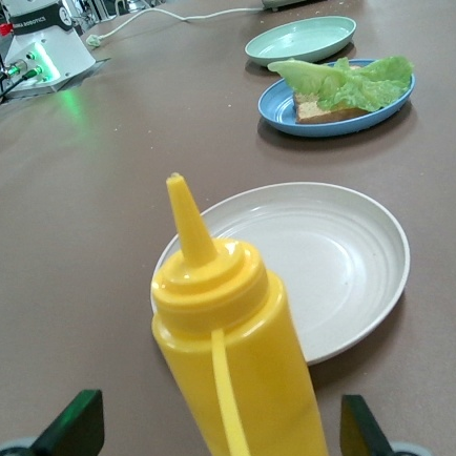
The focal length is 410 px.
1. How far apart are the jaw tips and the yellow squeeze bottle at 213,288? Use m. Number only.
0.059
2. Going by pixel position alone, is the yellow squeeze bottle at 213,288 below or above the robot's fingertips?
above
